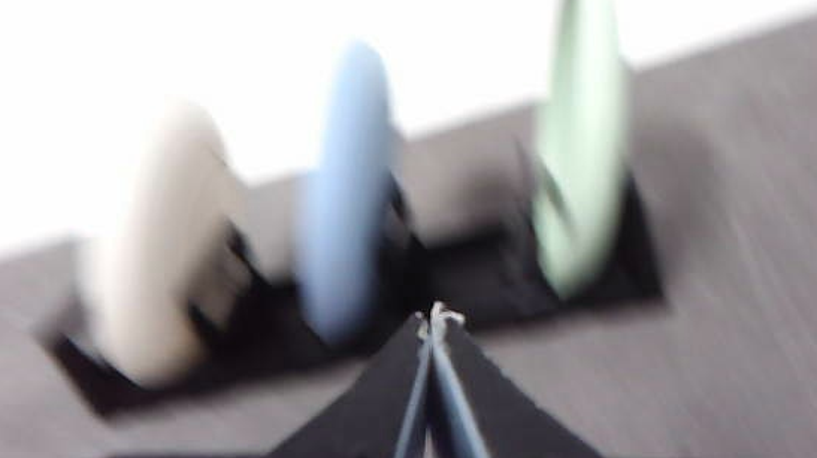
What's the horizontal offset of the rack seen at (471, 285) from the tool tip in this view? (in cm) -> right: 2.4
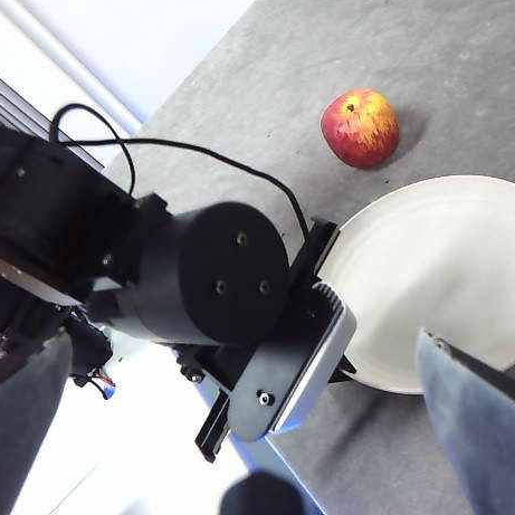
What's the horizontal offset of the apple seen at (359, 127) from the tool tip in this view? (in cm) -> right: 9.9
